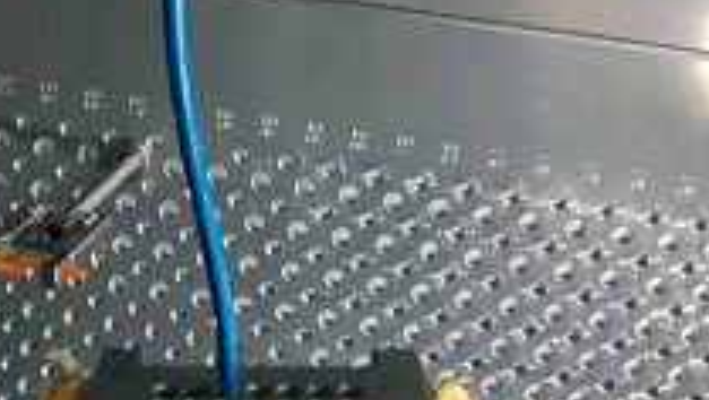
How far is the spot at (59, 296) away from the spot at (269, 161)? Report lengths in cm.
12.1 cm
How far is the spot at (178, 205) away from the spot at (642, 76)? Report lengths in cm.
20.6 cm
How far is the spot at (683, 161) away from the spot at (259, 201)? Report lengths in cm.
18.2 cm
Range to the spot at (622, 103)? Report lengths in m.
0.450 m
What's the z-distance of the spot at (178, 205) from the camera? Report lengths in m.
0.461 m
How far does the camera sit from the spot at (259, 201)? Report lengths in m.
0.461 m
